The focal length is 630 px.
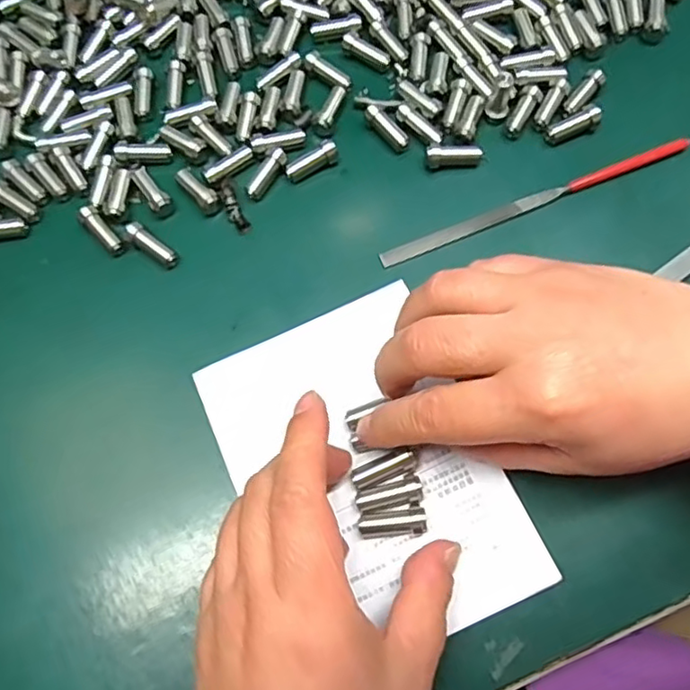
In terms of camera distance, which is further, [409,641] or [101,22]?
[101,22]

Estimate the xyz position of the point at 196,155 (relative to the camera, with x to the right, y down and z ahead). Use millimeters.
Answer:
(-74, -94, 312)

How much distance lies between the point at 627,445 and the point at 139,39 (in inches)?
12.26

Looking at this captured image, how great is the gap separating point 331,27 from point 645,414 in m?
0.256

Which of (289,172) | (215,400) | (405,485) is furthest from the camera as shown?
(289,172)

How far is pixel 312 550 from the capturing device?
0.629ft

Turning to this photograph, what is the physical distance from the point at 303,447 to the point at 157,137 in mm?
197

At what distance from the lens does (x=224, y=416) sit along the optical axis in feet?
0.896

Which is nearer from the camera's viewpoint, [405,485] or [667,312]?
[667,312]

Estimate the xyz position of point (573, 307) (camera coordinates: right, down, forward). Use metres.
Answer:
(0.073, -0.012, 0.200)

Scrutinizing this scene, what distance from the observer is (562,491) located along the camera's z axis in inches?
10.11

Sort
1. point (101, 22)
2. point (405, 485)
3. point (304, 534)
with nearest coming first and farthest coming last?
point (304, 534), point (405, 485), point (101, 22)

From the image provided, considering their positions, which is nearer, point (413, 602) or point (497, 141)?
point (413, 602)

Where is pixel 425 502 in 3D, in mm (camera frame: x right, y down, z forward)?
(33, 64, 256)

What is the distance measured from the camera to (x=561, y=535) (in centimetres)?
25.0

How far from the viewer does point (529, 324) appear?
200 mm

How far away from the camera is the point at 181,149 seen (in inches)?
12.33

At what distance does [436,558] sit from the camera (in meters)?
0.230

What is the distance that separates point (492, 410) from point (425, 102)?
181 mm

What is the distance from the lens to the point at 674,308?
20.5cm

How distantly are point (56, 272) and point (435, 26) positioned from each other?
232 millimetres

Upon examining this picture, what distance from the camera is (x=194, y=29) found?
338 millimetres

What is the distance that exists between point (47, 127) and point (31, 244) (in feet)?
0.205
